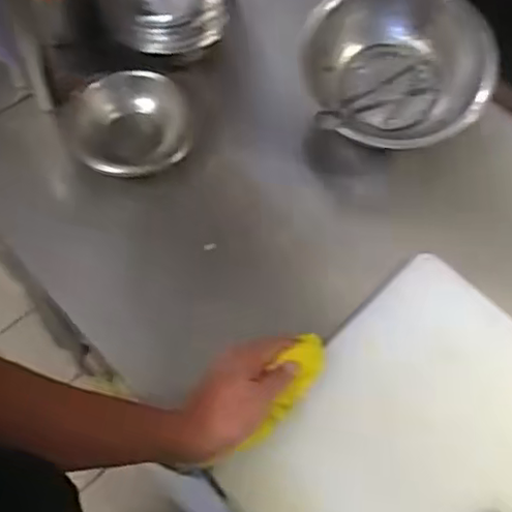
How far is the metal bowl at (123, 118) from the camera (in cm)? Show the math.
Edge pixels: (69, 125), (192, 125)
True size ≈ 14.5 cm
Size in pixels = 192 − 69 = 123 px
Focal length ≈ 680 px
Distance = focal length × true size / size in pixels = 680 × 14.5 / 123 = 80.2 cm
